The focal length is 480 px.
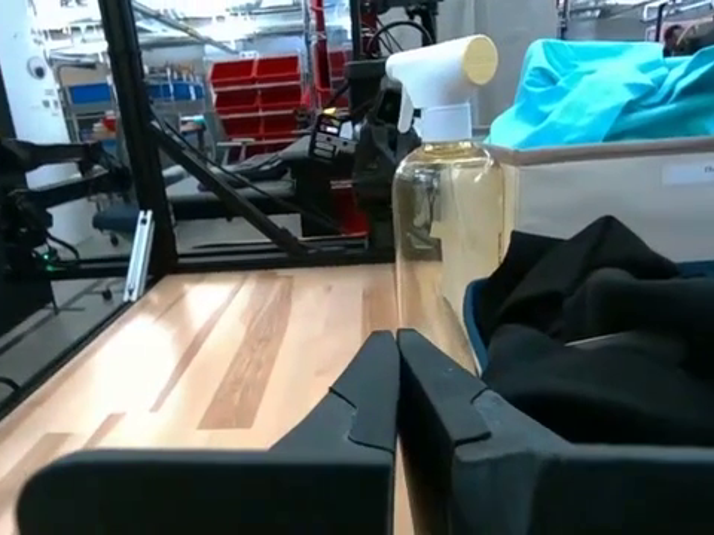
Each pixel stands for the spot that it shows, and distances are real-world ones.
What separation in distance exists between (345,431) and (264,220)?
758 millimetres

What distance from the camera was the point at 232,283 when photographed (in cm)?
75.9

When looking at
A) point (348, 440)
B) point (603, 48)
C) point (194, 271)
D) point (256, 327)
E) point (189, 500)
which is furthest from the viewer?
point (194, 271)

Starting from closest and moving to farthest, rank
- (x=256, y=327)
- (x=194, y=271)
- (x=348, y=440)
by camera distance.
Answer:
1. (x=348, y=440)
2. (x=256, y=327)
3. (x=194, y=271)

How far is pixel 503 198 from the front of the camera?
1.033 feet

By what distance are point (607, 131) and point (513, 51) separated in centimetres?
224.3

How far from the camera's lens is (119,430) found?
1.346 ft

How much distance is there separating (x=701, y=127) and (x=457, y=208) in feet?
0.64

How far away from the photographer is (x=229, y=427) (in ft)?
1.33

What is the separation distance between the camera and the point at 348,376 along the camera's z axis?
7.9 cm

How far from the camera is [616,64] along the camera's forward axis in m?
0.39

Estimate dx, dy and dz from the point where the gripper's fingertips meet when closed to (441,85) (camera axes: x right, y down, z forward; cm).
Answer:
(4.4, -13.0, 18.4)

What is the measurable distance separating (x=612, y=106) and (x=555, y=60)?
5.72 inches

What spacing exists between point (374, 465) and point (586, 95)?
0.40 m

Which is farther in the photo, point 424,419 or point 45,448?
point 45,448

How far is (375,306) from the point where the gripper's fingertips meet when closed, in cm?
52.4

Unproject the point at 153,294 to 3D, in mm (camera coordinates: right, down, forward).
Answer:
(-315, 43, 730)

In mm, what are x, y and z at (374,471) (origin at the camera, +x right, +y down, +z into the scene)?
(1, 14, 33)

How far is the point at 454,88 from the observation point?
0.953 feet

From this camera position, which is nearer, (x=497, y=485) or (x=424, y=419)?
(x=497, y=485)

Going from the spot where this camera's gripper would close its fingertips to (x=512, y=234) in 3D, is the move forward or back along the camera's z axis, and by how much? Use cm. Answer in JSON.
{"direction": "forward", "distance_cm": 20.0}

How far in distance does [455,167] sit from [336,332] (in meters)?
0.31

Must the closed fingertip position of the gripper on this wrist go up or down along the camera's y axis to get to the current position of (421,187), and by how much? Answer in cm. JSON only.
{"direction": "up", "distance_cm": 7.0}

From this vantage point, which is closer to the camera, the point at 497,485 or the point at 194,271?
the point at 497,485

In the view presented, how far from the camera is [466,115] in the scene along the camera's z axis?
30.4cm

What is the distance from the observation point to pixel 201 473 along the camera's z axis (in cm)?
3.3

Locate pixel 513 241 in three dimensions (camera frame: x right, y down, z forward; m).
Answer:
(0.097, -0.016, 0.301)
